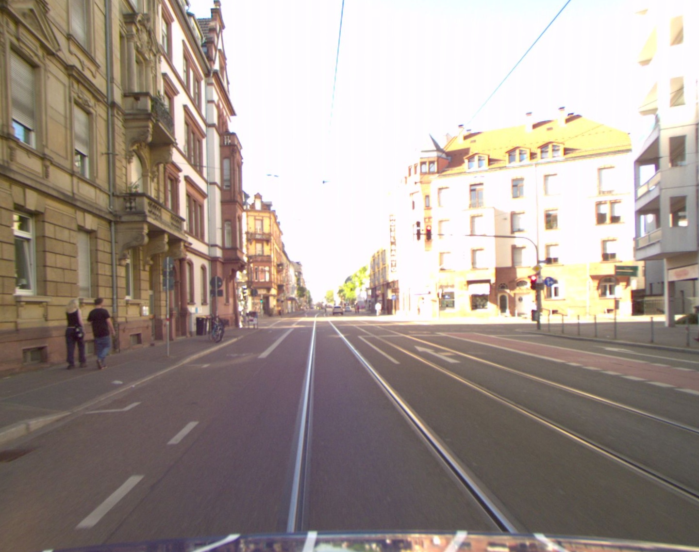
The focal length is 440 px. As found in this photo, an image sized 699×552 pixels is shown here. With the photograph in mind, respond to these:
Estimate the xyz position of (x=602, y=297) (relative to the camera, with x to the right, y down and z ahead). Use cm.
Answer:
(2404, 226, 4493)

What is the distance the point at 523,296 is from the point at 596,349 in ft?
107

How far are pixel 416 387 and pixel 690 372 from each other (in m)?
7.06

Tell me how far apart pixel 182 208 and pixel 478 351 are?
16.2m

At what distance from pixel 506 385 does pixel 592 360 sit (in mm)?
5718

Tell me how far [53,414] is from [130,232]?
8903 mm

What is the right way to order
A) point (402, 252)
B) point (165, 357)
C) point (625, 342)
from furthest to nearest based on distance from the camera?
point (402, 252) > point (625, 342) > point (165, 357)

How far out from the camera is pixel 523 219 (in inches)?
1881

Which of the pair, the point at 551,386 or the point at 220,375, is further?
the point at 220,375

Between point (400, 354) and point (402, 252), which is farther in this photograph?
point (402, 252)

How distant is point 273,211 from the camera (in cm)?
6877

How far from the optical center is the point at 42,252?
34.8 ft

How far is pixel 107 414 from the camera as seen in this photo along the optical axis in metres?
7.02

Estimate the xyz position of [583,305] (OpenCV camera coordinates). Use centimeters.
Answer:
(2256, 310, 4535)

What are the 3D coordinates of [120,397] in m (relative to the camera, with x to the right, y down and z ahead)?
(-4.67, 2.46, 8.40)

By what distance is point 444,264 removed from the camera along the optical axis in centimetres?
4511

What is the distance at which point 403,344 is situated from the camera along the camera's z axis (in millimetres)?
17714

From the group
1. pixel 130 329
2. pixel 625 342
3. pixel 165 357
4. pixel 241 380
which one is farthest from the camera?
pixel 625 342

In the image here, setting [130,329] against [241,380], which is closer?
[241,380]

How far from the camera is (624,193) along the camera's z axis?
44.2 metres

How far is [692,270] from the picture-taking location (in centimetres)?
2278

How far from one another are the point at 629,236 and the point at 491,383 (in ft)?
138

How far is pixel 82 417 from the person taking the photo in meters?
6.92
